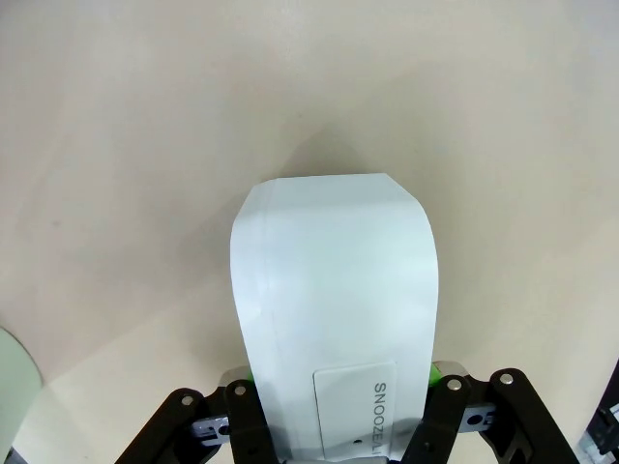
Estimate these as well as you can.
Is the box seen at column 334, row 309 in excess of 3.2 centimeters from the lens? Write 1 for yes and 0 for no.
1

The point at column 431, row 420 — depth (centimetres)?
The depth is 8.2 centimeters.

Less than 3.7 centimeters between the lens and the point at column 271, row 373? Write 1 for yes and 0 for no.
0

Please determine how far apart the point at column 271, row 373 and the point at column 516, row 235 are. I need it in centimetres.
Estimated: 13.3 centimeters.

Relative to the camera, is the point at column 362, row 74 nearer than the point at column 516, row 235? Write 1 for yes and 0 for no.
1

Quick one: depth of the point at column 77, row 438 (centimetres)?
21.2 centimeters, roughly.

